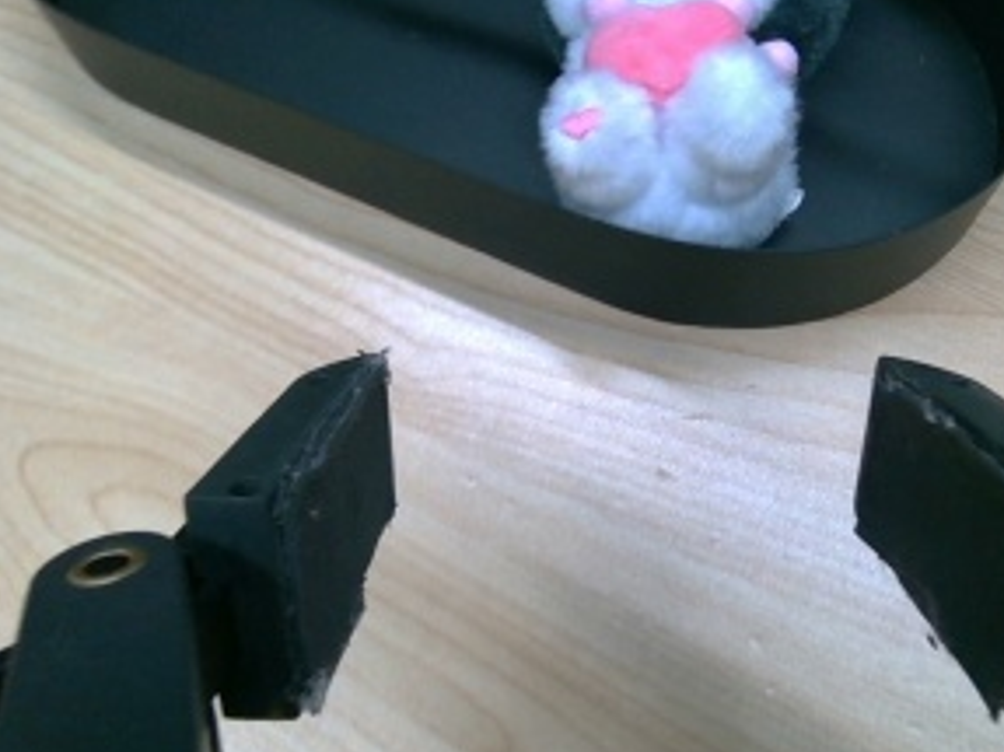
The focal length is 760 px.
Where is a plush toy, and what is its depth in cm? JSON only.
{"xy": [673, 103], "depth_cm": 14.4}
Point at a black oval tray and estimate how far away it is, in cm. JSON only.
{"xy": [358, 68], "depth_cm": 21.8}
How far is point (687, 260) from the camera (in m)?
0.16
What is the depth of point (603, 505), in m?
0.16
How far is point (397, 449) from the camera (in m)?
0.17
